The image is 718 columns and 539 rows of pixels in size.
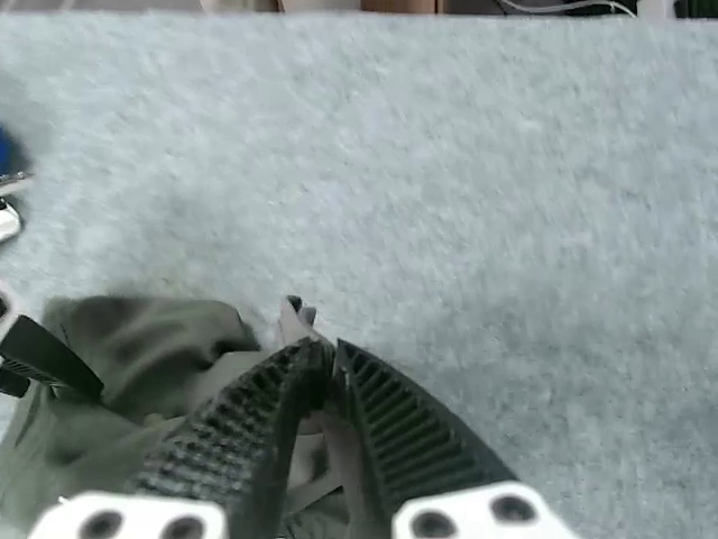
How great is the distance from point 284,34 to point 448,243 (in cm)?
22.9

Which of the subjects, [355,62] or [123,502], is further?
[355,62]

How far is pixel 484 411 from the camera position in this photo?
296mm

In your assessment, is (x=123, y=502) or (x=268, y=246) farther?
(x=268, y=246)

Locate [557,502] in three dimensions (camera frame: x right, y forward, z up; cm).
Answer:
(10.9, 27.4, -12.8)

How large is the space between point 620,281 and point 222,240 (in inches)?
10.37

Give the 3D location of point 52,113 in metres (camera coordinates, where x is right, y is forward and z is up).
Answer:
(-0.264, 0.450, 0.131)

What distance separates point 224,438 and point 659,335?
27.8cm

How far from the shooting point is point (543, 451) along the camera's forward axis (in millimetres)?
283

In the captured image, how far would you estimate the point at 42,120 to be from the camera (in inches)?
17.71

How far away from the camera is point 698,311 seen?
288 millimetres

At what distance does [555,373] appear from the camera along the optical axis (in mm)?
294

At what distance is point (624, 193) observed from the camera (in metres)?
0.317

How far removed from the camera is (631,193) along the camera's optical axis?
0.316m

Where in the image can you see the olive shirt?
[145, 338]

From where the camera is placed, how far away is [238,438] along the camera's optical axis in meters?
0.093

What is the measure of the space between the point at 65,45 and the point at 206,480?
1.704ft

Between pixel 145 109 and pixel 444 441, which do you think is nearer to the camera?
pixel 444 441
